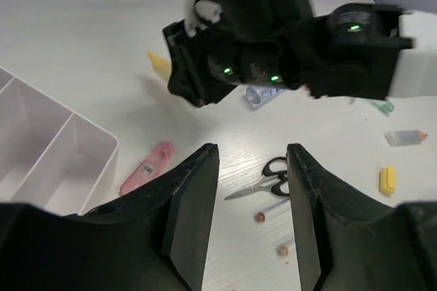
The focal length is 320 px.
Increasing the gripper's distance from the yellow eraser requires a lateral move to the left.
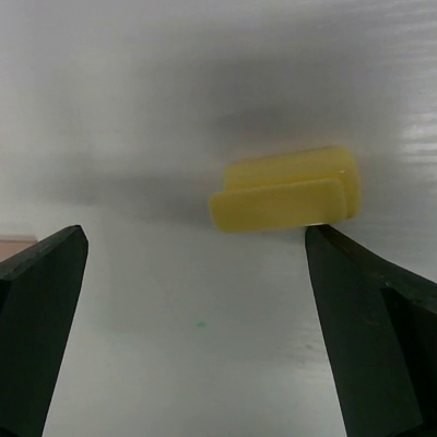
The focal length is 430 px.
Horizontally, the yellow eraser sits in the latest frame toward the right.
